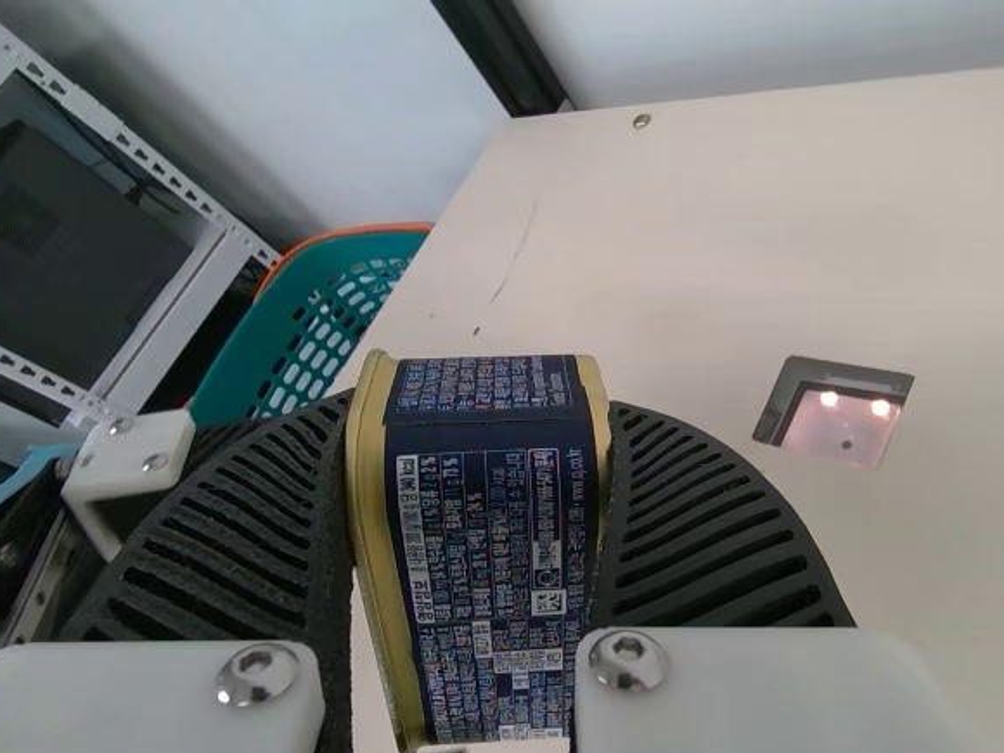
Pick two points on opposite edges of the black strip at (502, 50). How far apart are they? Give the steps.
Actual size ≈ 5.3 cm
Endpoints: (478, 67), (528, 33)
Size in pixels = √((528 − 478)² + (67 − 33)²) = 60 px
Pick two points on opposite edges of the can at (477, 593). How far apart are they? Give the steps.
Actual size ≈ 7.6 cm
Endpoints: (477, 357), (477, 740)
Size in pixels = 740 − 357 = 383 px
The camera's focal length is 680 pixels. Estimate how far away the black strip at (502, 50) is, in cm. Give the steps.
Distance = focal length × actual size ÷ size in pixels = 680 × 5.3 ÷ 60 = 60.1 cm
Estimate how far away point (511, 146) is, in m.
0.614
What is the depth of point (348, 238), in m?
0.807
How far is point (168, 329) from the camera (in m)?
1.148
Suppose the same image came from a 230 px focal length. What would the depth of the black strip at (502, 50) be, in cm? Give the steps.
Distance = focal length × actual size ÷ size in pixels = 230 × 5.3 ÷ 60 = 20.3 cm
